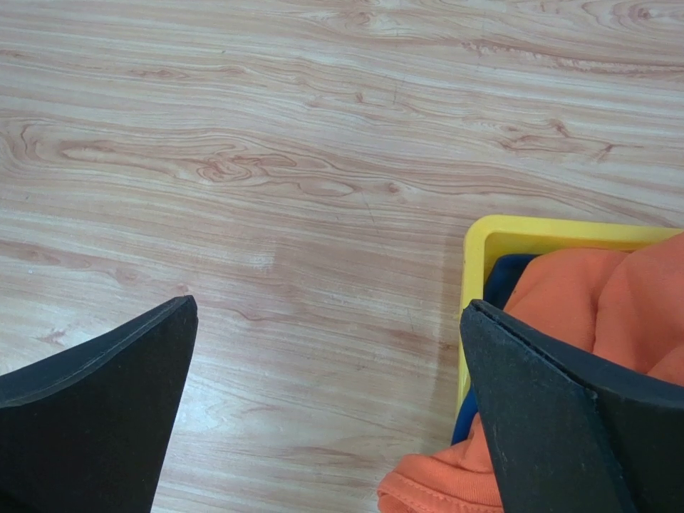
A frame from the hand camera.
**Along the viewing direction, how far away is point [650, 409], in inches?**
2.5 in.

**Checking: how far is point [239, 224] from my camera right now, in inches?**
14.4 in.

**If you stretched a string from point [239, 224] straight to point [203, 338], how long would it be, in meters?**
0.094 m.

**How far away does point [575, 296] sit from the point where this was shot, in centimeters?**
25.5 cm.

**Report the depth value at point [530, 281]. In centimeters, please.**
28.0 cm.

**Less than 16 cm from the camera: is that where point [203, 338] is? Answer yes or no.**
No.

